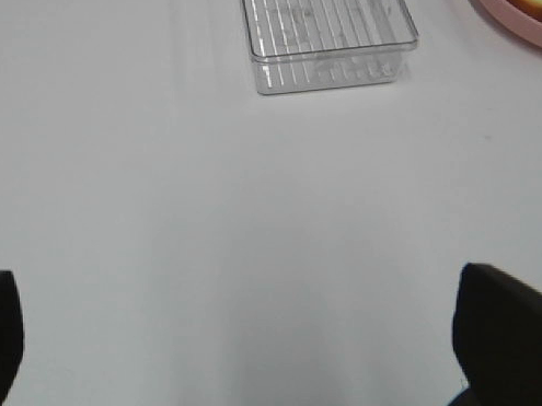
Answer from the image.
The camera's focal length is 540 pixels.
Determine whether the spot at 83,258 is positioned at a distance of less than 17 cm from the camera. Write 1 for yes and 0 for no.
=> 0
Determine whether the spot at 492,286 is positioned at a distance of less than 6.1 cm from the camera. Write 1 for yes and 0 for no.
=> 0
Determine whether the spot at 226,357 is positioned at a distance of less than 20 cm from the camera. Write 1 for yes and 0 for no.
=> 0
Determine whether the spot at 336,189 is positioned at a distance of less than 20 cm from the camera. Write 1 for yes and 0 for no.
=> 0
